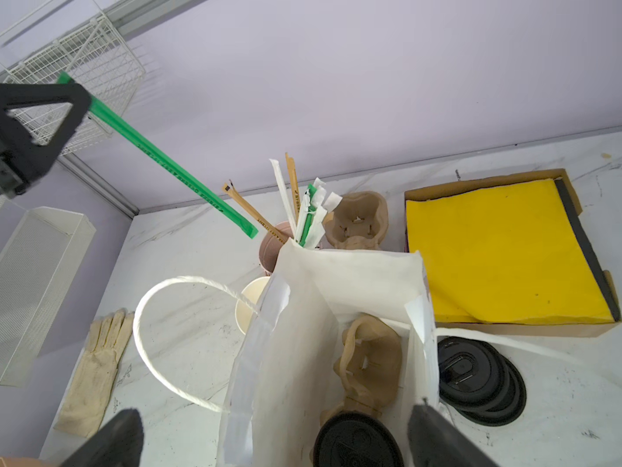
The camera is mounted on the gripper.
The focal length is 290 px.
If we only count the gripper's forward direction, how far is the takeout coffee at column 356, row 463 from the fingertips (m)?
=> around 0.11 m
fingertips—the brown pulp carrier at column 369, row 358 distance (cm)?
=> around 38 cm
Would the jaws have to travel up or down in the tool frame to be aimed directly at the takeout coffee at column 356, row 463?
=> down
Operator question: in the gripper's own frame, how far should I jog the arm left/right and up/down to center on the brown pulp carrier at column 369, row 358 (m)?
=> 0.15 m to the right, then 0.24 m down
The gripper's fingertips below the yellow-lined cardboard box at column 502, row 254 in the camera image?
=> yes
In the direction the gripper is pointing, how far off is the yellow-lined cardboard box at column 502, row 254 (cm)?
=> around 30 cm
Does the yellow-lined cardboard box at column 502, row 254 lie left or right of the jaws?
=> right
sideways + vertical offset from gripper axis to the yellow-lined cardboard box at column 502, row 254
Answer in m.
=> 0.32 m to the right, then 0.10 m down
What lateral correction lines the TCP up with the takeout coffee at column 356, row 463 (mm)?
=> 85 mm to the right
